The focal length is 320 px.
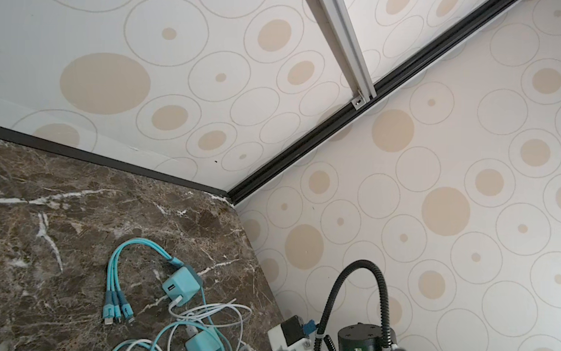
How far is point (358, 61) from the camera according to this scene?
626 mm

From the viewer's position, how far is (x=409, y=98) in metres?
0.75

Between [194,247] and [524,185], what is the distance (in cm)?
68.5

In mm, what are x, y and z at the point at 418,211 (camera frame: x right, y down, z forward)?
(324, 79, 691)

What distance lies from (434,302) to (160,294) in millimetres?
538

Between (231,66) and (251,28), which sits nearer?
(251,28)

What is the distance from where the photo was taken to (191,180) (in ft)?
2.51

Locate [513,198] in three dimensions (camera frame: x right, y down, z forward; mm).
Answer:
(508, 47, 606)

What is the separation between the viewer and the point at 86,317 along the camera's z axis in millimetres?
384

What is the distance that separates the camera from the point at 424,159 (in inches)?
27.84

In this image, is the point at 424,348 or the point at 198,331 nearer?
the point at 198,331

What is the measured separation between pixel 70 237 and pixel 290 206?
49.5 centimetres

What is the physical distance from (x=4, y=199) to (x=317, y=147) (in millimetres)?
597

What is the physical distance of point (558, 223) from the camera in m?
0.56

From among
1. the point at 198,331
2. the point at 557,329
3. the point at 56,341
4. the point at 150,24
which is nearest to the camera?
the point at 56,341

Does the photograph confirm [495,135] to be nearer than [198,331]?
No

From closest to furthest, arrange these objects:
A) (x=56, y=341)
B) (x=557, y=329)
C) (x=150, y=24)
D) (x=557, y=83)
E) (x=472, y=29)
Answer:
(x=56, y=341) < (x=150, y=24) < (x=557, y=329) < (x=557, y=83) < (x=472, y=29)

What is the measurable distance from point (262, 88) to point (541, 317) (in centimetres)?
70.2

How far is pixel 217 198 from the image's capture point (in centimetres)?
77.3

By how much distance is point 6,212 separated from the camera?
1.270 feet

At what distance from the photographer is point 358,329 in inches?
15.24

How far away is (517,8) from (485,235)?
0.52 metres

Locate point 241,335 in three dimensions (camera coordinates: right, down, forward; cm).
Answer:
(-6.2, 26.0, 56.0)
